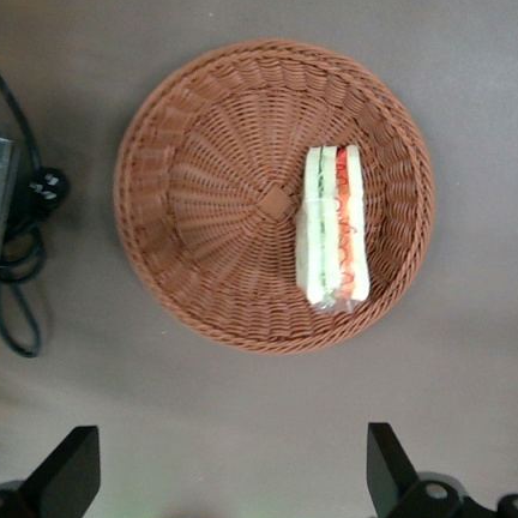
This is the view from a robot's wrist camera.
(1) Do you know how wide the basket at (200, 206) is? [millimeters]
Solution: Around 290 mm, I'd say.
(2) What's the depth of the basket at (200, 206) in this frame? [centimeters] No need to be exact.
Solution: The camera is 47 cm from the basket at (200, 206).
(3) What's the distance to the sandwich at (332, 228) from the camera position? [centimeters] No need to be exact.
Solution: It's roughly 39 cm from the lens.
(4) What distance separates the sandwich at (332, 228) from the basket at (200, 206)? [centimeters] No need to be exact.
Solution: Somewhere around 15 cm.
